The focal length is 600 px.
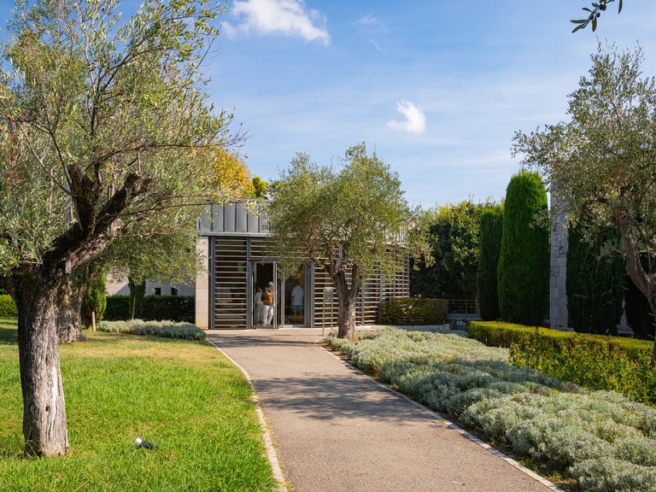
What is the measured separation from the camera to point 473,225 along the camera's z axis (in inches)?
1345

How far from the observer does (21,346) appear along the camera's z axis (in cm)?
603

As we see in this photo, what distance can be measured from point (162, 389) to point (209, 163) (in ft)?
11.6

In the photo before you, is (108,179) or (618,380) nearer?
(108,179)

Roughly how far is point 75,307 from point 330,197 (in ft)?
25.0

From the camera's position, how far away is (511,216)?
22.1m

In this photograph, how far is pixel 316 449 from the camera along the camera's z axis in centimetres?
681

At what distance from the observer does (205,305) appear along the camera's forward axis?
22252mm

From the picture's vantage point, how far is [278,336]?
20.0m

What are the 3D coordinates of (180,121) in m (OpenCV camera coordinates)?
(-1.74, -1.46, 7.04)

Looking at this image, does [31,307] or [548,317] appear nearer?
[31,307]

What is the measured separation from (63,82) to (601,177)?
8910 millimetres

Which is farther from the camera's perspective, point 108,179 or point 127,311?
point 127,311

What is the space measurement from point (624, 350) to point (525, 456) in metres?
7.93

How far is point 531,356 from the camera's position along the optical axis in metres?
12.1

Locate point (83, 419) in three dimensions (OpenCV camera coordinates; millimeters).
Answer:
(-2966, 2106, 7203)

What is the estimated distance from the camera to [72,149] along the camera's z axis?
6.59 meters

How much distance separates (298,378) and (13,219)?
23.4ft

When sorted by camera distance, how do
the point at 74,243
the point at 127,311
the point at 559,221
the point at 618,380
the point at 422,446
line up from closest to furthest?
the point at 74,243
the point at 422,446
the point at 618,380
the point at 559,221
the point at 127,311

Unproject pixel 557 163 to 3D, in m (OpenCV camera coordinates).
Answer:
(4.35, -1.57, 11.63)

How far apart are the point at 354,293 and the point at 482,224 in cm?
1157

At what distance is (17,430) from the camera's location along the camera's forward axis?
671 centimetres

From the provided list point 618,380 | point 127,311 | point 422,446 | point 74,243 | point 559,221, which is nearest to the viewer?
point 74,243
